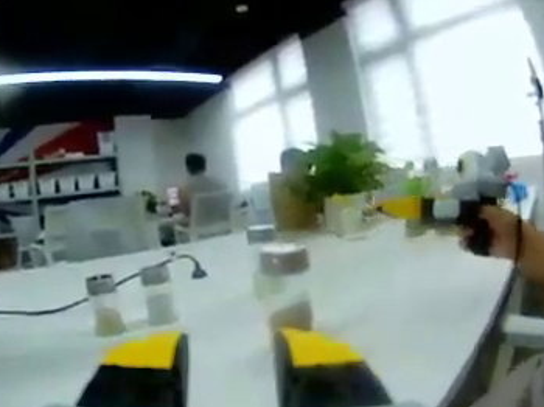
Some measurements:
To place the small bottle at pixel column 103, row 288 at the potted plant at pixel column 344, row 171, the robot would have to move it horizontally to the right in the image.
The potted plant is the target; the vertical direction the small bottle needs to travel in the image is up.
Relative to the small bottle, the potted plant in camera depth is farther.
